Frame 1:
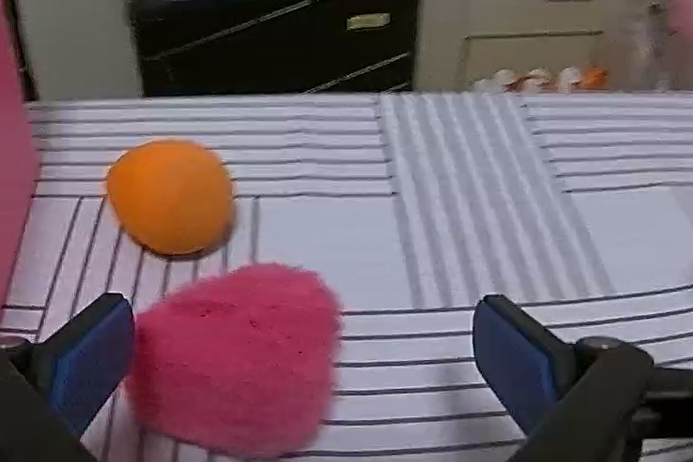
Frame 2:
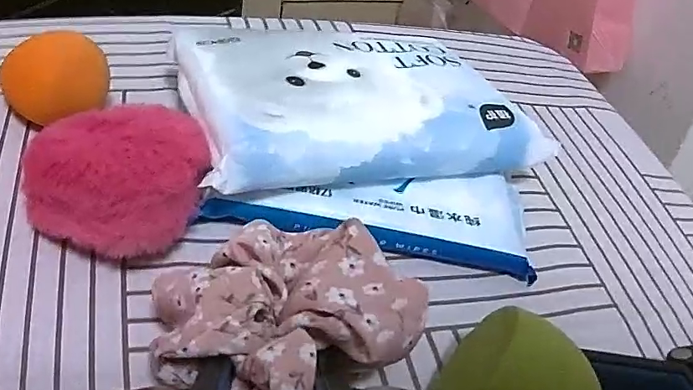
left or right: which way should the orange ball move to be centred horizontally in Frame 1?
Right
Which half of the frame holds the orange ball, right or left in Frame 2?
Left
